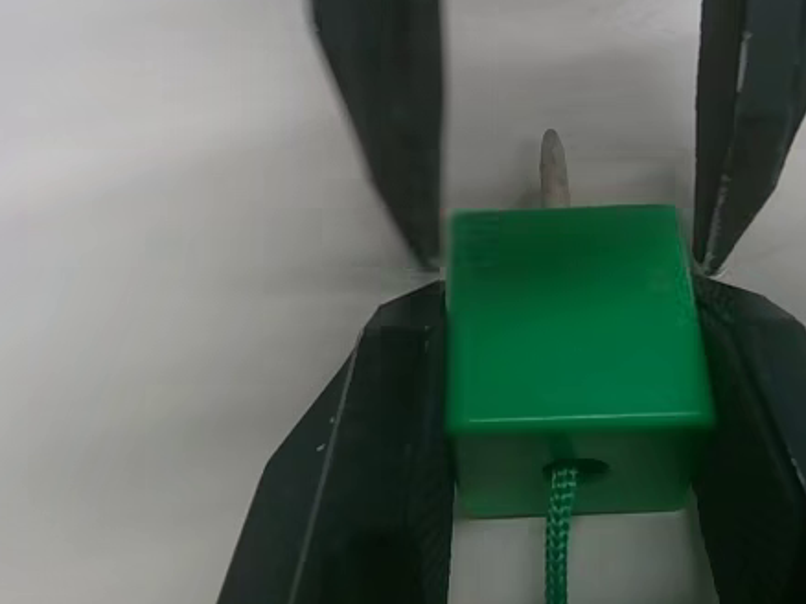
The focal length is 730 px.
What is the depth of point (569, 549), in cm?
8.7
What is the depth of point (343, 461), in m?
0.062
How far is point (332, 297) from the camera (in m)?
0.114
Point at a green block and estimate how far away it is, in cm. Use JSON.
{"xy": [575, 348], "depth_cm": 7.5}
